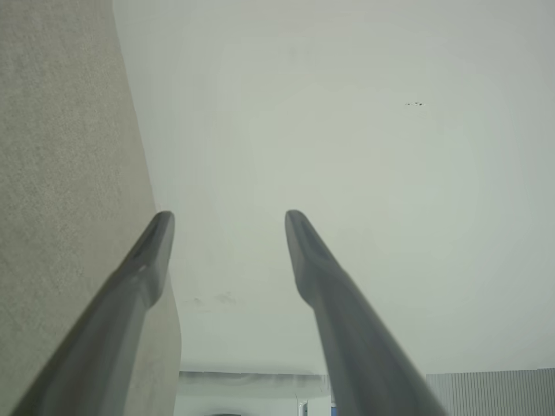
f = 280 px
Prompt: At what distance from the camera does the surface at column 248, row 132 appear?
Response: 59.0 cm

Prompt: I wonder if the surface at column 146, row 98 is further away from the camera than the surface at column 420, row 177. (Y/N)
Response: N

Prompt: Checking: how far is the surface at column 525, row 328 from the surface at column 146, row 98?
Response: 138.2 cm

Prompt: What is the depth value of the surface at column 321, row 190?
Response: 70.4 cm

Prompt: What's the range from the camera to the surface at column 525, row 328?
Response: 105.3 cm

